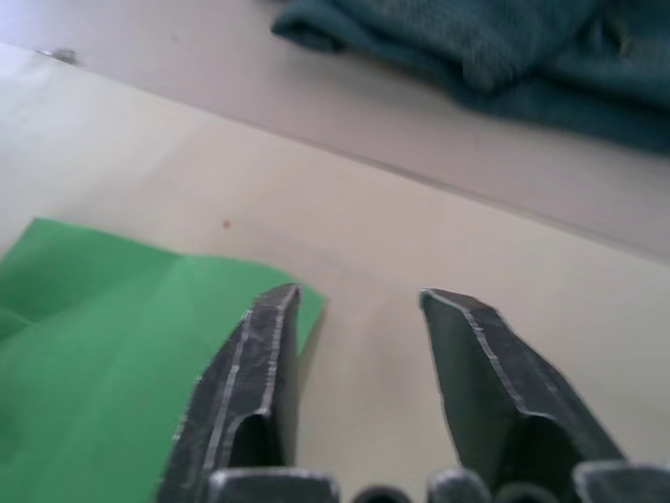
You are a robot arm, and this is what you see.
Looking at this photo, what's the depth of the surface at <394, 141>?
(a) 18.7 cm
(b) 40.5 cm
a
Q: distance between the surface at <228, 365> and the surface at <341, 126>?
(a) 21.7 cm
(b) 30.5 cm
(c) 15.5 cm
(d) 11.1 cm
c
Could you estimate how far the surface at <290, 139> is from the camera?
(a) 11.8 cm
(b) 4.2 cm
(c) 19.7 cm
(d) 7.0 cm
c
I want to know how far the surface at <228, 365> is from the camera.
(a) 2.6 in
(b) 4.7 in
a
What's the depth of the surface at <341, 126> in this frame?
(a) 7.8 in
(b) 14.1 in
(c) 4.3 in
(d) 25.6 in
a
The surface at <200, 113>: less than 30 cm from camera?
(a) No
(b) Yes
b
